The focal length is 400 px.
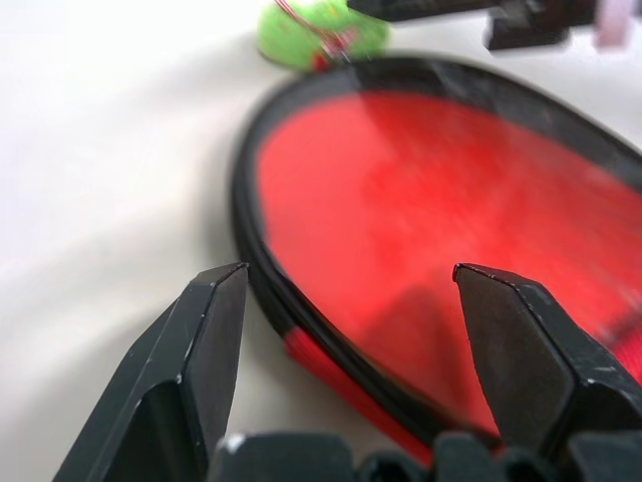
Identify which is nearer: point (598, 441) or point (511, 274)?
point (598, 441)

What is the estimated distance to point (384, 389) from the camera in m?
0.094

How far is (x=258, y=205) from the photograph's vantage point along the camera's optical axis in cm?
13.1

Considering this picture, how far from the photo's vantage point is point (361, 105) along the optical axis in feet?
0.622

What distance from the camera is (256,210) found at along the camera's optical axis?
0.420 ft

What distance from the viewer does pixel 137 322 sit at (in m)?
0.121

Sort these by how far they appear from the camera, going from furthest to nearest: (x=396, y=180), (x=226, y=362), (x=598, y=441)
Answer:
1. (x=396, y=180)
2. (x=226, y=362)
3. (x=598, y=441)

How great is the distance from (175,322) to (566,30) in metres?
0.163

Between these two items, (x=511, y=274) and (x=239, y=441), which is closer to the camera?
(x=239, y=441)

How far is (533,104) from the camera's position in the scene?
0.699ft

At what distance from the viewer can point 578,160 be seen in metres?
0.198

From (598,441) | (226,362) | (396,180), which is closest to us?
(598,441)

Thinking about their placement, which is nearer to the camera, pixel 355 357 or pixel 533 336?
pixel 533 336

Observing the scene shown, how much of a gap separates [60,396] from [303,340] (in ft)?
0.225

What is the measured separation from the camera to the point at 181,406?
6.2 centimetres

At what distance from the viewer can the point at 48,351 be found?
113mm

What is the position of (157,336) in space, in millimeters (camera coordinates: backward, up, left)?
(-67, -16, 27)

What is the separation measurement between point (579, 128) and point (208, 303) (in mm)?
220

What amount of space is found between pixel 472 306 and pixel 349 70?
0.469 ft

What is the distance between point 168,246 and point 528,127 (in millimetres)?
186

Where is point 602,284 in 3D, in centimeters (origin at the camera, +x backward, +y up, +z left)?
(-14.6, -1.6, -10.5)

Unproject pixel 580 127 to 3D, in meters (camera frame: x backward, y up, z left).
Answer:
(-0.207, 0.062, -0.138)

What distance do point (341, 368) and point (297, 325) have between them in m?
0.015
